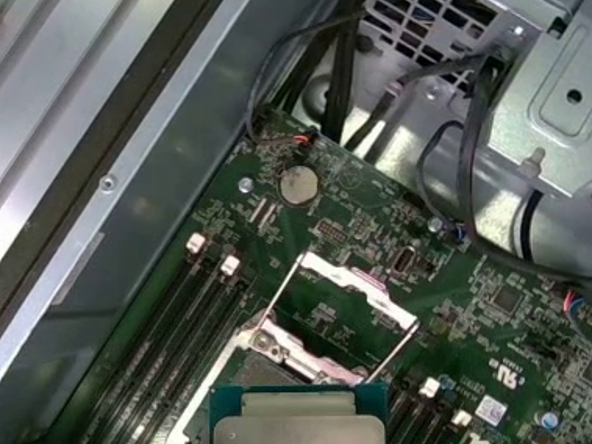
Q: I'm trying to figure out if the point at (416, 221) or the point at (513, 144) is closer to the camera. Which? Answer in a sentence.
A: Measured from the camera, the closer of the point at (416, 221) and the point at (513, 144) is the point at (513, 144).
Q: Estimate the camera's range to the point at (253, 360). Answer in a sentence.
A: In camera coordinates, the point at (253, 360) has a depth of 31.2 centimetres.
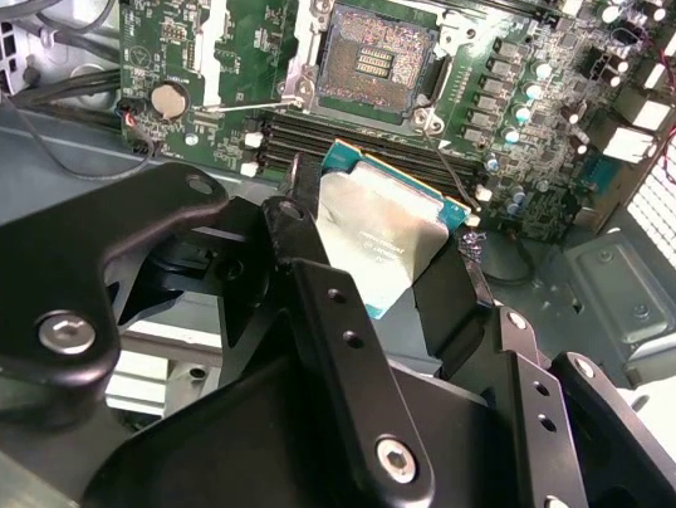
Q: I'm trying to figure out if the point at (175, 287) or the point at (314, 460) is closer to the camera. Which? Answer in a sentence.
A: Measured from the camera, the closer of the point at (175, 287) and the point at (314, 460) is the point at (314, 460).
Q: Estimate the camera's range to the point at (620, 86). Answer in a sentence.
A: In camera coordinates, the point at (620, 86) has a depth of 28.0 centimetres.
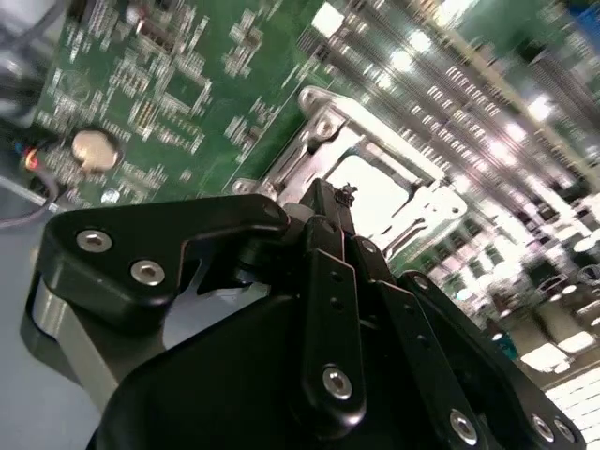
Q: I'm trying to figure out if the point at (487, 194) or the point at (116, 238) is closer to the camera. Which? Answer in a sentence.
A: Measured from the camera, the closer of the point at (487, 194) and the point at (116, 238) is the point at (116, 238).
Q: Estimate the camera's range to the point at (499, 396). Answer in a sentence.
A: In camera coordinates, the point at (499, 396) has a depth of 8.4 centimetres.
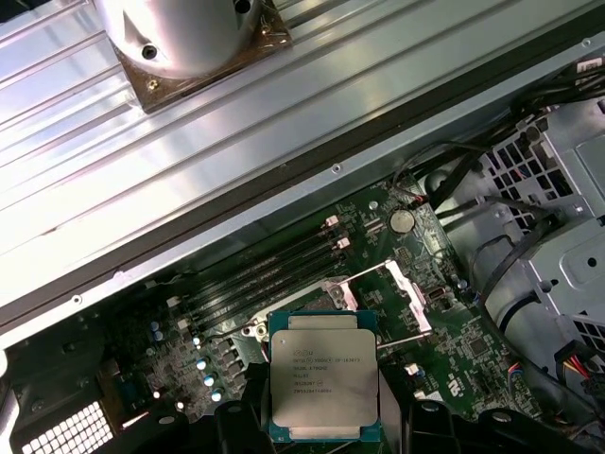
Q: I'm trying to figure out if the point at (502, 116) or the point at (247, 71) is closer to the camera. Which? Answer in a sentence.
A: Measured from the camera, the closer of the point at (502, 116) and the point at (247, 71) is the point at (502, 116).
Q: Estimate the camera's range to the point at (410, 247). Answer in a sentence.
A: In camera coordinates, the point at (410, 247) has a depth of 32.2 centimetres.
